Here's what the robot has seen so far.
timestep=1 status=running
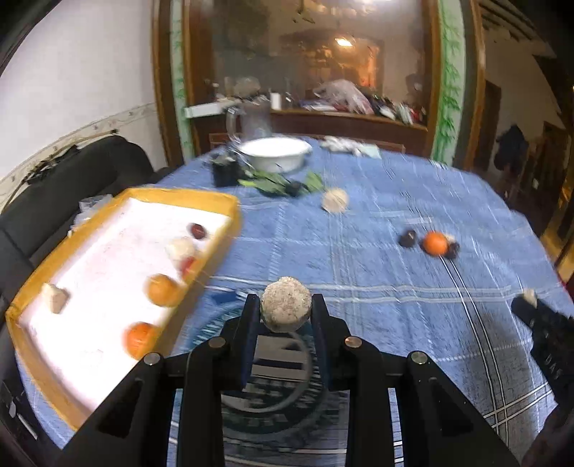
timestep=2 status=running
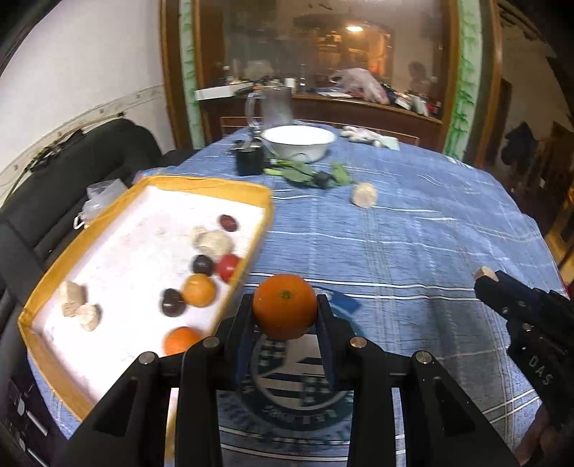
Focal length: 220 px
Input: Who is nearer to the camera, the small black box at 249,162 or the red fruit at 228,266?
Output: red fruit
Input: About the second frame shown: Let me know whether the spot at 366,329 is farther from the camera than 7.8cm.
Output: yes
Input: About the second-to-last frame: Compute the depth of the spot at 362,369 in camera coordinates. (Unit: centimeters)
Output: 6.0
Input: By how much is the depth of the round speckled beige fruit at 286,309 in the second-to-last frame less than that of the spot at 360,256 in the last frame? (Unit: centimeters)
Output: 13.7
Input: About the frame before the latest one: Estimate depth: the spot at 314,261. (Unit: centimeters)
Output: 24.9
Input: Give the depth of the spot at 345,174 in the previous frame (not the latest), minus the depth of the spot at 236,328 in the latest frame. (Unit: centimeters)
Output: 35.8
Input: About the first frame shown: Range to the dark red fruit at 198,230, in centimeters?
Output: 27.3
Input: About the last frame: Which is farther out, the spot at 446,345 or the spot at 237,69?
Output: spot at 237,69
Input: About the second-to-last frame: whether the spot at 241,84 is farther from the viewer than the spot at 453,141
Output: yes
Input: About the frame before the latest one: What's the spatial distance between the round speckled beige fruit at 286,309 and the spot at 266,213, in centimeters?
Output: 22.9
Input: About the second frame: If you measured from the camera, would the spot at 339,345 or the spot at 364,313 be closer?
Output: spot at 339,345
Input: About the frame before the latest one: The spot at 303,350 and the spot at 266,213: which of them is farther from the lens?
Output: spot at 266,213
